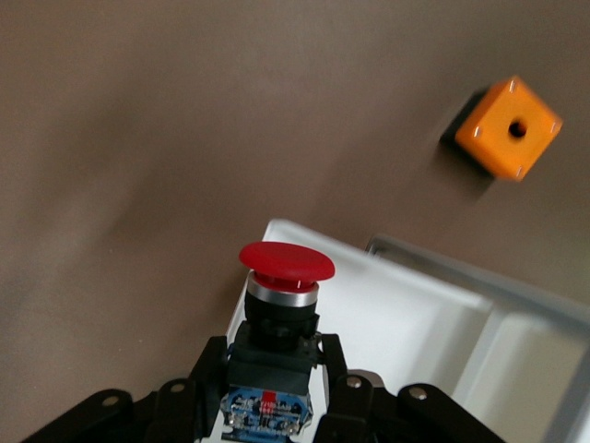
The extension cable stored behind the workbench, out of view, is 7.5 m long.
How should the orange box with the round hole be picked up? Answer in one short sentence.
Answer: Grip it by two opposite sides, keeping the hole clear.
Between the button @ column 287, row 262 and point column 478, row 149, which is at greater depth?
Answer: point column 478, row 149
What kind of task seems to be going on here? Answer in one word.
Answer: Assembly
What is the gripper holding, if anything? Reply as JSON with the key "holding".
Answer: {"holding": "red mushroom-head push button"}
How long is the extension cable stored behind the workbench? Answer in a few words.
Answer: 7.5 m long
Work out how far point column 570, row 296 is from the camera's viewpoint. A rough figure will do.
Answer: about 0.48 meters
